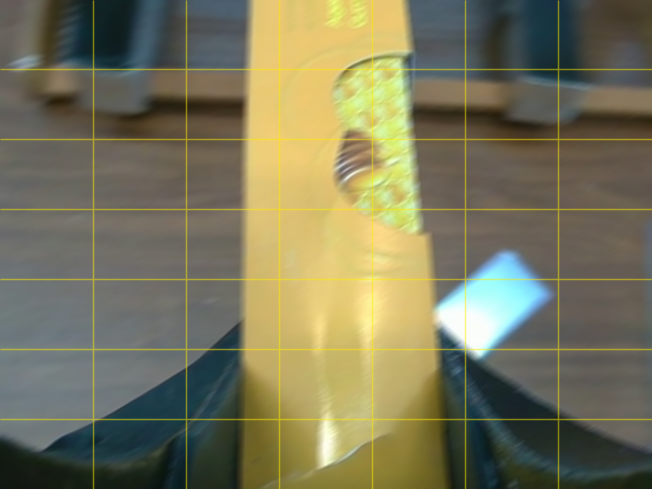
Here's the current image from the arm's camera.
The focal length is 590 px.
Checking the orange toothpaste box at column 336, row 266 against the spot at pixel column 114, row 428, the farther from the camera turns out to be the orange toothpaste box at column 336, row 266.
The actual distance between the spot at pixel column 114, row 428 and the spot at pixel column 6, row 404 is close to 32 centimetres.
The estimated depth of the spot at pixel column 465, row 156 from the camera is 44 centimetres.
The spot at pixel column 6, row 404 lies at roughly 35 centimetres from the camera.
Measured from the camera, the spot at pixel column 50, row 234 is 39 centimetres away.
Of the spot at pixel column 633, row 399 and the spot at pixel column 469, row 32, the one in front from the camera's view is the spot at pixel column 633, row 399.
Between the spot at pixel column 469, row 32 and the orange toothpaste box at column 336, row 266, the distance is 41 centimetres.
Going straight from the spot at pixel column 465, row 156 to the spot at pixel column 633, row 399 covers 20 centimetres.
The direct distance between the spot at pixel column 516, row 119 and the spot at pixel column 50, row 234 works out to 33 centimetres.
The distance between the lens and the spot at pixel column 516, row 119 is 43 centimetres.
